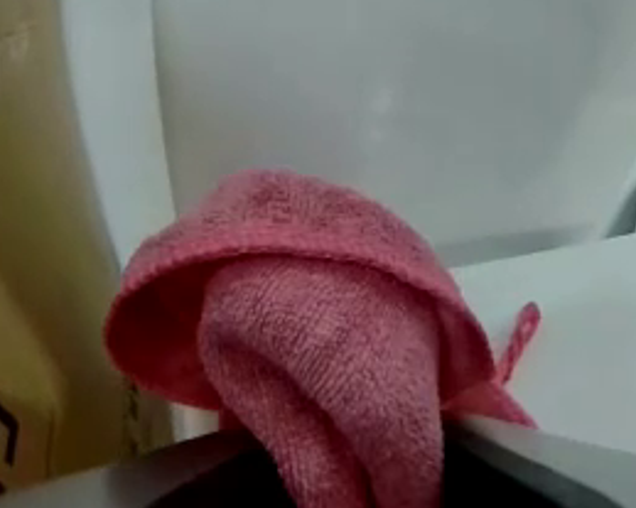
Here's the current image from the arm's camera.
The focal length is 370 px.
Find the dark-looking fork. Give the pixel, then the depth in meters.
This photo doesn't show any dark-looking fork.
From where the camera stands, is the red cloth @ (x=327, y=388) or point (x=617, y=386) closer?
Between the red cloth @ (x=327, y=388) and point (x=617, y=386), the one closer to the camera is the red cloth @ (x=327, y=388).
